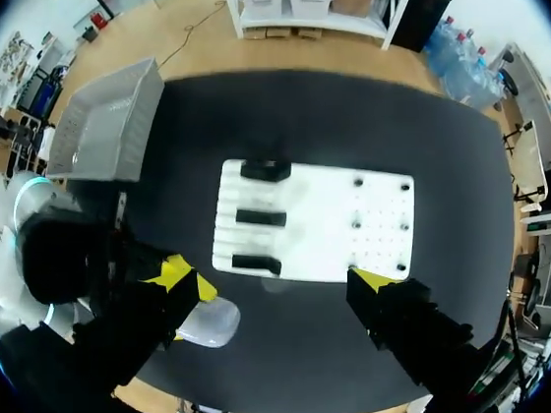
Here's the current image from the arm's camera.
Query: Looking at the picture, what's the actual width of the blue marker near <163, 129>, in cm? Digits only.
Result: no blue marker in view
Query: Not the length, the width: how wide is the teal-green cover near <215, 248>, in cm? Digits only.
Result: not in the image
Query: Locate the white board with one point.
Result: <313, 221>
